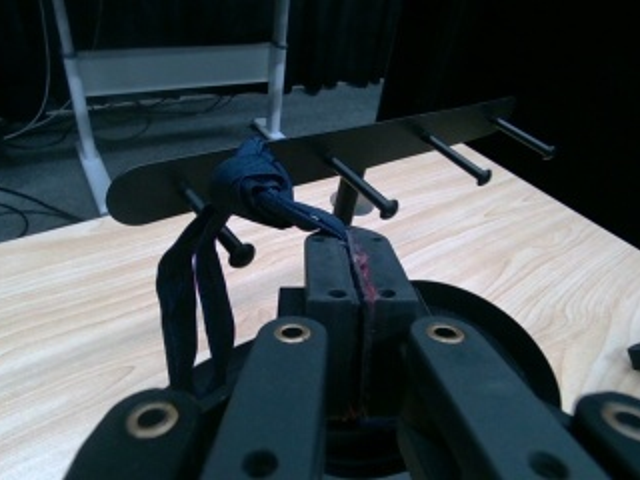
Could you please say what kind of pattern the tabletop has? Light wood grain
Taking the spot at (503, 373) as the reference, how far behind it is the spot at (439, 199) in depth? 0.460 metres
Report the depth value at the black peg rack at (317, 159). 0.183 metres
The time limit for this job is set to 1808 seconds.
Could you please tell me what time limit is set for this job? 1808 seconds
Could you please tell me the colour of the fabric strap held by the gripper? Dark navy blue
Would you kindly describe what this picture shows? A black robotic gripper holds a knotted dark fabric strap next to a rack with several pegs on a table.
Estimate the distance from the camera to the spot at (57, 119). 1.759 metres
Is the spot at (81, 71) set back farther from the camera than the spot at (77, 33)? no
